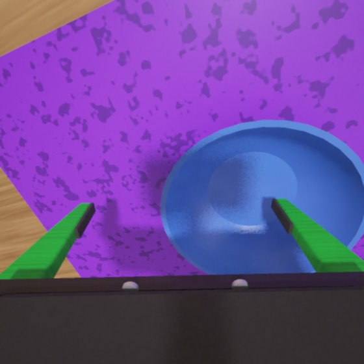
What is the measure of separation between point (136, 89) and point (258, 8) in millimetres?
73

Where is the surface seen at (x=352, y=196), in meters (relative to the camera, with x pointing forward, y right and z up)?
(0.113, 0.086, -0.007)

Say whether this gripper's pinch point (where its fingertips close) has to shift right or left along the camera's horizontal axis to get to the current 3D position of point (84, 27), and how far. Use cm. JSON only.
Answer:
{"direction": "left", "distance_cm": 5.3}

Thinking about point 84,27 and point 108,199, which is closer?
point 84,27

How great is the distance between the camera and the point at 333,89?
0.12 metres

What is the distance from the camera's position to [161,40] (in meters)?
0.12

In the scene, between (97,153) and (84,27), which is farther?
(97,153)

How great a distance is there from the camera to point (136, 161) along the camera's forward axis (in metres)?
0.15

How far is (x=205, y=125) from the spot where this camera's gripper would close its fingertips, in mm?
49

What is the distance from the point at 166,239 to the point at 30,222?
0.410 feet

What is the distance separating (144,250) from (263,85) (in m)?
0.15

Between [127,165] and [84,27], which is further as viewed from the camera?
[127,165]

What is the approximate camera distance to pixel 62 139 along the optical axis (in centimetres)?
15.3

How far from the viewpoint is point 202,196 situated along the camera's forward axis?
150 mm

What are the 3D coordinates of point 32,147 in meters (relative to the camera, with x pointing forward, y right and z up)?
(0.160, -0.107, 0.025)

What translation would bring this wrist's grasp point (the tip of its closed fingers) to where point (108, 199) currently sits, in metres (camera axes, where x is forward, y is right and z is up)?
(0.045, -0.058, -0.001)

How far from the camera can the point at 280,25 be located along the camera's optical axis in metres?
0.11

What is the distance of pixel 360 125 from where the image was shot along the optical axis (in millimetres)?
121

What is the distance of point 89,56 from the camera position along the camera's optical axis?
125mm

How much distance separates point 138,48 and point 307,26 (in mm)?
83

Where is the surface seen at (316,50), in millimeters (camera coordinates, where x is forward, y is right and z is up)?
(108, 65, 64)

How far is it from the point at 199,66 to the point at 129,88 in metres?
0.04

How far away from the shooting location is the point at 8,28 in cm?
12.7

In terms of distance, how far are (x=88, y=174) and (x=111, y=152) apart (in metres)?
0.03
